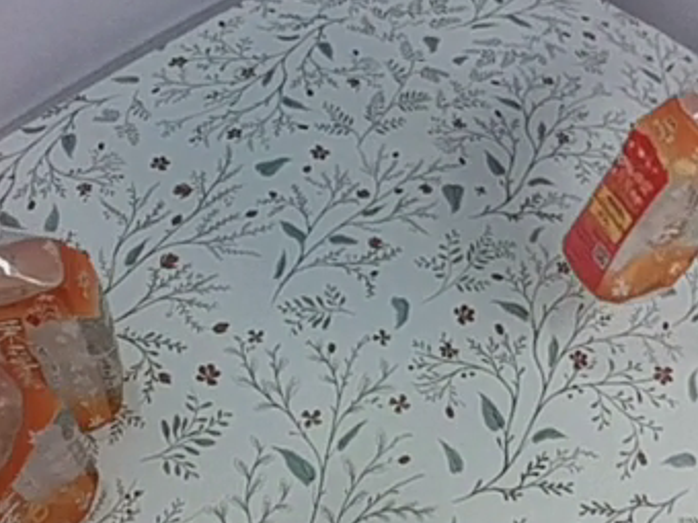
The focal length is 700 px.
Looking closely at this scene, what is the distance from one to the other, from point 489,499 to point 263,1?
1.940ft

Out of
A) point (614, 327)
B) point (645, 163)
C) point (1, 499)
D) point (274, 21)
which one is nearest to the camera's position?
point (1, 499)

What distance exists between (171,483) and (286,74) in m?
0.419

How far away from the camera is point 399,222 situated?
58.1 centimetres

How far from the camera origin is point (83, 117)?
626mm

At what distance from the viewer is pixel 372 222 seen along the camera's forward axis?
579 millimetres

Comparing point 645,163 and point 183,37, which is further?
point 183,37

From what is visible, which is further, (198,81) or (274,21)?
(274,21)

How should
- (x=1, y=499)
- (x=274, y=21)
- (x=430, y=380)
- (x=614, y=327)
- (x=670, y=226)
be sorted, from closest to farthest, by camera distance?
(x=1, y=499) → (x=670, y=226) → (x=430, y=380) → (x=614, y=327) → (x=274, y=21)

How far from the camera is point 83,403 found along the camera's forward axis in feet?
1.376

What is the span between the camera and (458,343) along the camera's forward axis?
0.516m

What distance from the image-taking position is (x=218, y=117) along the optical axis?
2.095ft

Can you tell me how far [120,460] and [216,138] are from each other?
1.008 feet

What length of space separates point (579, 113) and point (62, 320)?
0.549 m

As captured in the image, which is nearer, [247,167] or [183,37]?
[247,167]

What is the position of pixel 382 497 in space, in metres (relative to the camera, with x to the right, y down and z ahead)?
(0.022, 0.154, 0.441)

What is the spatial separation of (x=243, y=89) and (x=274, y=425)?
348 millimetres

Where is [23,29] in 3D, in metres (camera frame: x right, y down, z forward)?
(-0.300, -0.212, 0.573)

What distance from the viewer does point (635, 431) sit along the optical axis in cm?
48.0

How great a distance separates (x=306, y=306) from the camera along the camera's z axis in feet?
1.723

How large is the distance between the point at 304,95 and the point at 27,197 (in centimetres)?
27.9

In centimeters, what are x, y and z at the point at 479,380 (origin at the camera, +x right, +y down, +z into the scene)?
(9.4, 8.7, 49.9)

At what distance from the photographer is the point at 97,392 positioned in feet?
1.374
